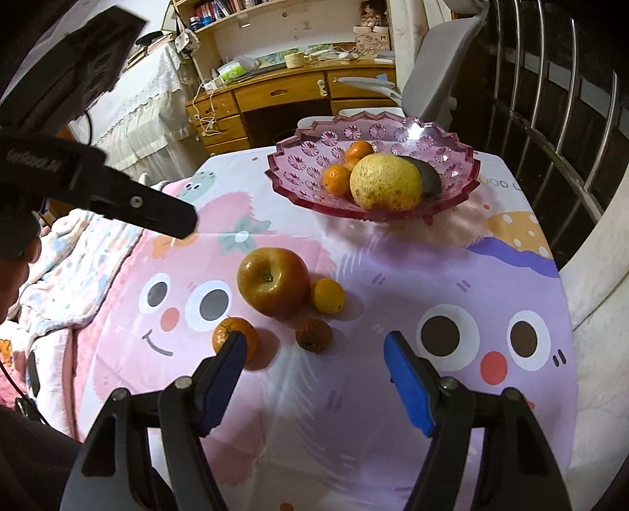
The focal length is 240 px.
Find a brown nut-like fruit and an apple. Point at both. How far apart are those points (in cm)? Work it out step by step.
Brown nut-like fruit: at (313, 334), depth ≈ 19.6 cm
Apple: at (274, 279), depth ≈ 20.5 cm
Gap in the image plane ≈ 5.7 cm
Depth gap = 20.5 − 19.6 = 0.9 cm
Total distance = √(gap in the image plane² + depth gap²) = √(5.7² + 0.9²) = 5.8 cm
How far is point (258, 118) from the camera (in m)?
1.208
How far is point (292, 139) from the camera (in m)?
0.326
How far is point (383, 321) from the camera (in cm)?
21.5
